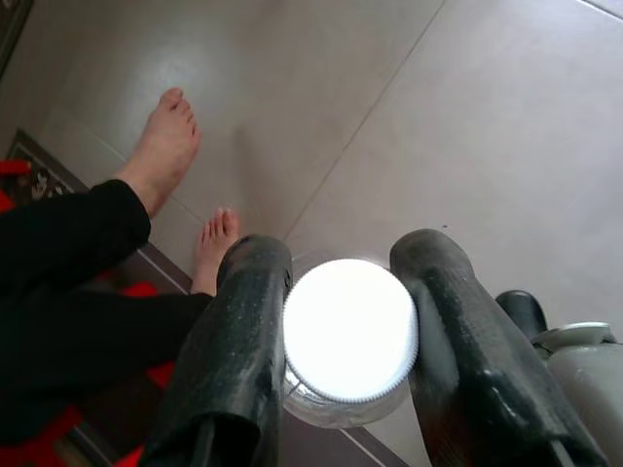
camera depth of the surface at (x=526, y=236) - 57.4 centimeters
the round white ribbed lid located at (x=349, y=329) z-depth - 7.4 centimeters
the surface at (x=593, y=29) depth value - 54.4 centimeters
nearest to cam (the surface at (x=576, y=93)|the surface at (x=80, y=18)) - the surface at (x=576, y=93)
